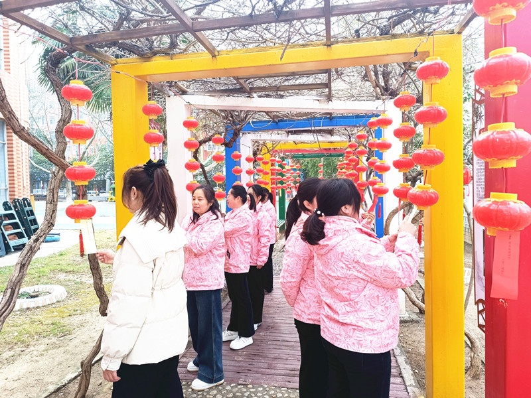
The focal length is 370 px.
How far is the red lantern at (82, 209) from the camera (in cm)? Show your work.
Opposite edges: (65, 210), (96, 210)
True span ≈ 19.6 cm
Span in pixels = 96 − 65 = 31 px
Distance = focal length × true span ÷ span in pixels = 370 × 19.6 ÷ 31 = 233.9 cm
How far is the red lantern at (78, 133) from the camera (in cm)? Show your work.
Opposite edges: (65, 126), (86, 143)
True span ≈ 16.1 cm
Span in pixels = √((86 − 65)² + (143 − 126)²) = 27 px
Distance = focal length × true span ÷ span in pixels = 370 × 16.1 ÷ 27 = 220.6 cm
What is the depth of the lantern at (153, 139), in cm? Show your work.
Opposite edges: (143, 138), (164, 138)
True span ≈ 17.4 cm
Span in pixels = 164 − 143 = 21 px
Distance = focal length × true span ÷ span in pixels = 370 × 17.4 ÷ 21 = 306.6 cm
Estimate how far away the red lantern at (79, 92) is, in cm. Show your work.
Opposite edges: (64, 85), (84, 105)
True span ≈ 16.6 cm
Span in pixels = √((84 − 64)² + (105 − 85)²) = 28 px
Distance = focal length × true span ÷ span in pixels = 370 × 16.6 ÷ 28 = 219.4 cm
